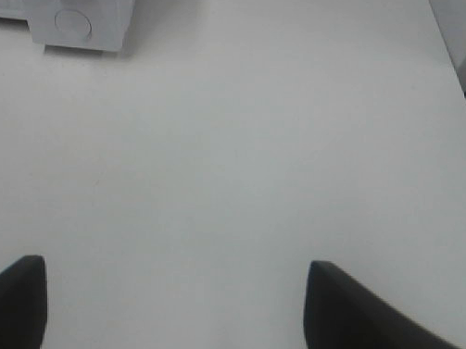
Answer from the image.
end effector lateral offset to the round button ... 8.8 cm to the left
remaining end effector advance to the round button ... 32.8 cm
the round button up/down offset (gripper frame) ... 4.8 cm up
